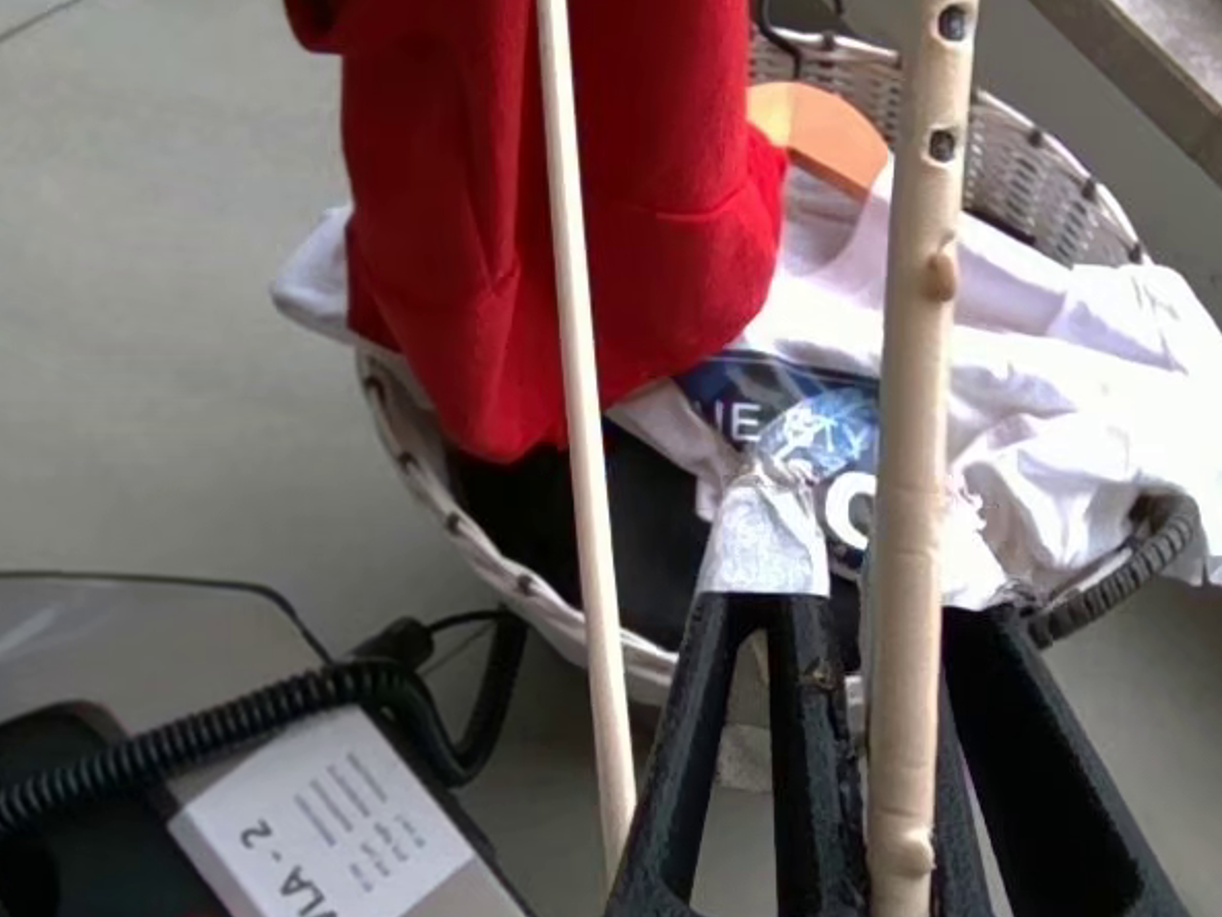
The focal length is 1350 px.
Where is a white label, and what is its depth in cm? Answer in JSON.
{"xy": [323, 843], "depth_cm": 60.5}
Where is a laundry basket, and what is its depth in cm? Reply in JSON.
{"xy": [1028, 193], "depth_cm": 69.3}
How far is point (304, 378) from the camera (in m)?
0.958
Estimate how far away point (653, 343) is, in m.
0.567
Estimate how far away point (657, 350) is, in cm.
57.3
